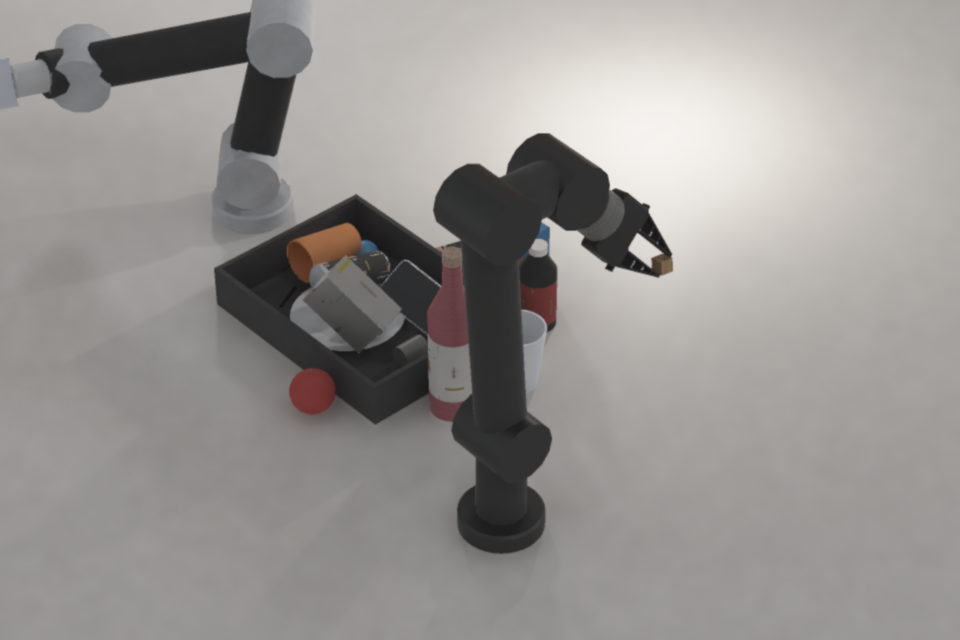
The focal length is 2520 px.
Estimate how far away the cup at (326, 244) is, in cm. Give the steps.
Actual size: about 12.3 cm
Opposite edges: (291, 267), (354, 227)
Apparent size = sqrt((354 - 291)^2 + (267 - 227)^2) = 75 px
Depth = focal length * actual size / apparent size = 2520 * 12.3 / 75 = 413.3 cm
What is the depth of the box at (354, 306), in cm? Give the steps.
Actual size: about 12.6 cm
Opposite edges: (323, 276), (381, 332)
Apparent size = sqrt((381 - 323)^2 + (332 - 276)^2) = 81 px
Depth = focal length * actual size / apparent size = 2520 * 12.6 / 81 = 392.0 cm
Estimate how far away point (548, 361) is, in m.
4.01
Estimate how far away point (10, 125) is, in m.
4.52
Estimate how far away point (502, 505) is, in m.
3.65
